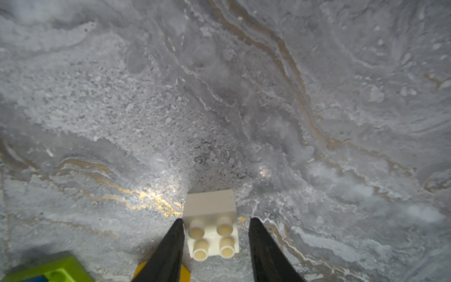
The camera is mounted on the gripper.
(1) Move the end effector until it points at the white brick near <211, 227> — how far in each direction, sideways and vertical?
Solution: left: 0.5 cm; up: 0.4 cm
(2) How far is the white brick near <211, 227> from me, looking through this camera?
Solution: 9.2 cm
